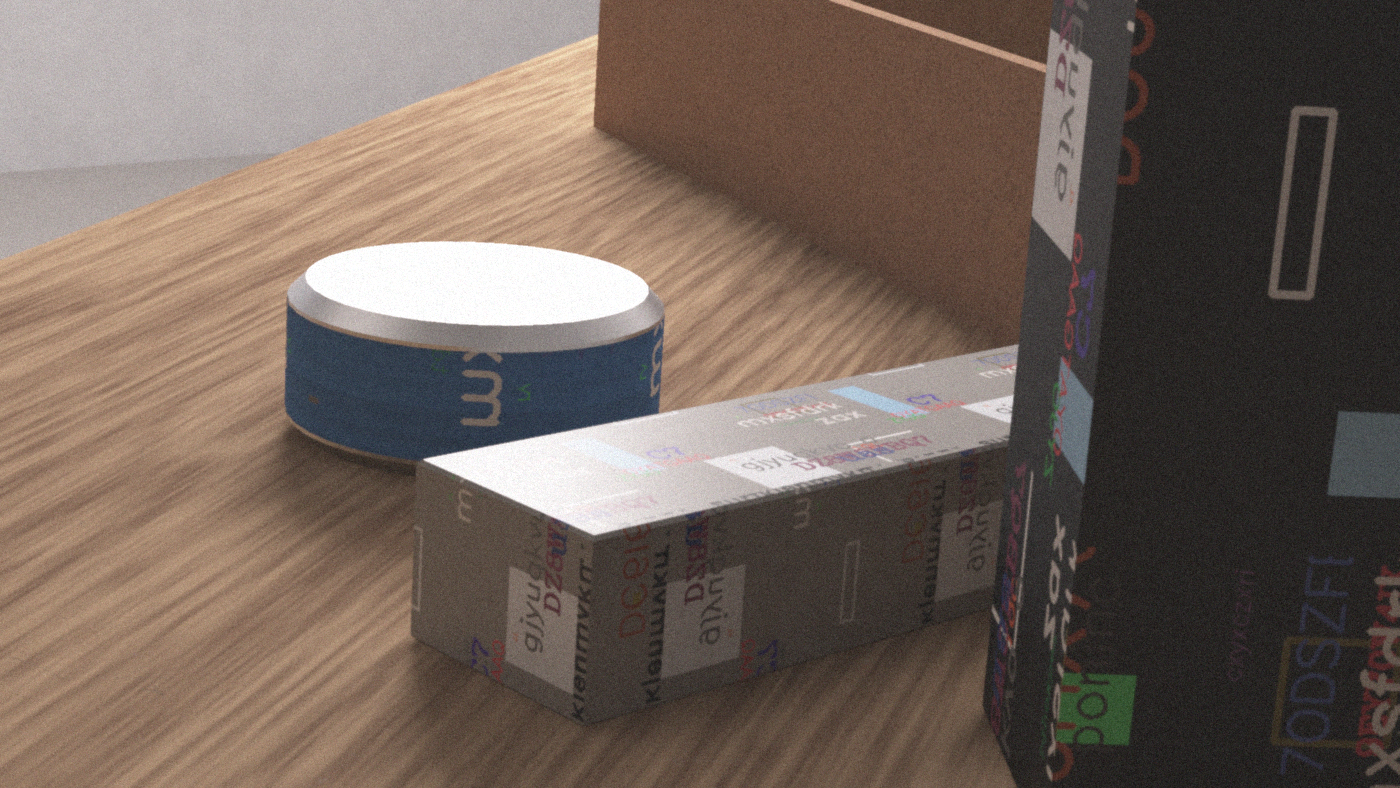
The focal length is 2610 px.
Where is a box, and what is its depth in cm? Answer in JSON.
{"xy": [716, 536], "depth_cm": 44.8}
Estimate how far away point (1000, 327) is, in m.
0.707
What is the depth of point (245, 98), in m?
4.329
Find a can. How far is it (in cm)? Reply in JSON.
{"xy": [465, 349], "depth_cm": 54.9}
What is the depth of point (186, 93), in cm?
426.1
